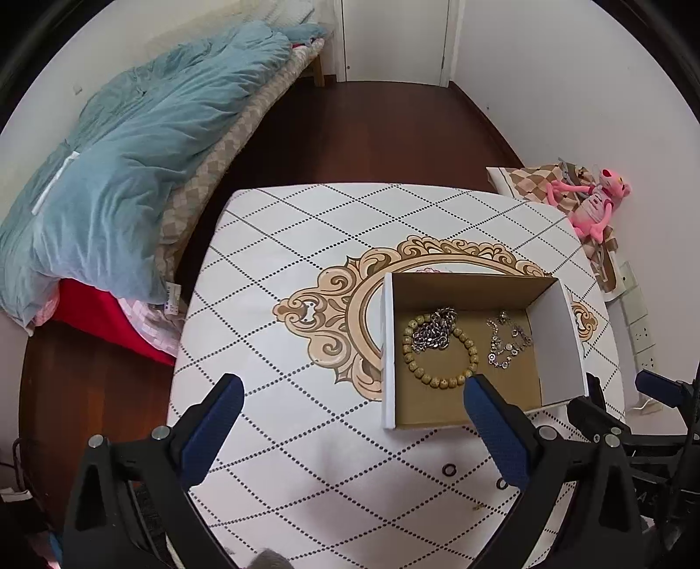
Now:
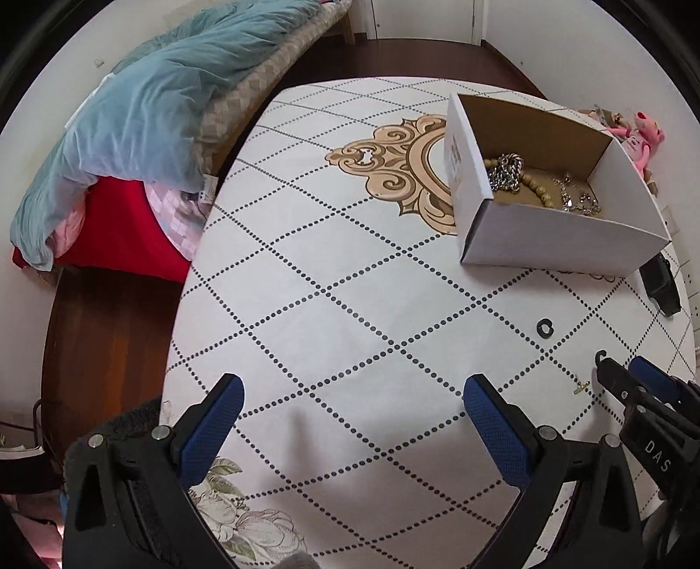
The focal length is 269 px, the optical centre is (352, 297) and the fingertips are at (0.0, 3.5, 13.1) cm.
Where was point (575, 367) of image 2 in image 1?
[474, 493]
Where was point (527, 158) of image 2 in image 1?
[463, 305]
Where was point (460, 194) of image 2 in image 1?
[385, 369]
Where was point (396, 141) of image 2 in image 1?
[338, 291]
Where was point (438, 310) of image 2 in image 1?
[362, 462]
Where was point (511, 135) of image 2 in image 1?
[446, 294]
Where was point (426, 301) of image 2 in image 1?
[354, 456]
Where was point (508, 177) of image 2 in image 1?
[438, 335]
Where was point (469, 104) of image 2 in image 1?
[403, 279]
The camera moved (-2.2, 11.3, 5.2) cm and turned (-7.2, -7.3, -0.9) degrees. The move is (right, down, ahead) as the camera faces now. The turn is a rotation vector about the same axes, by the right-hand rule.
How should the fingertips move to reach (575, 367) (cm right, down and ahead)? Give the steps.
In image 1: (474, 493)
Lens distortion: too large to triangulate
Depth ≈ 13.9 cm
Right of the camera ≈ 16.2 cm
Down from the camera ≈ 5.1 cm
Offset = (right, down, depth) - fingertips = (16.2, 5.1, 13.9) - (0.0, 3.5, 13.1) = (16.2, 1.6, 0.8) cm
Would the fingertips close on that exact spot? no
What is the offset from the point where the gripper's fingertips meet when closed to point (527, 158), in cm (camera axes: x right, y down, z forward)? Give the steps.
In image 1: (463, 305)
Lens distortion: too large to triangulate
Depth ≈ 19.2 cm
Right of the camera ≈ 16.8 cm
Down from the camera ≈ -13.3 cm
Offset = (right, down, depth) - fingertips = (16.8, -13.3, 19.2) - (0.0, 3.5, 13.1) = (16.8, -16.8, 6.1) cm
Would the fingertips close on that exact spot? no
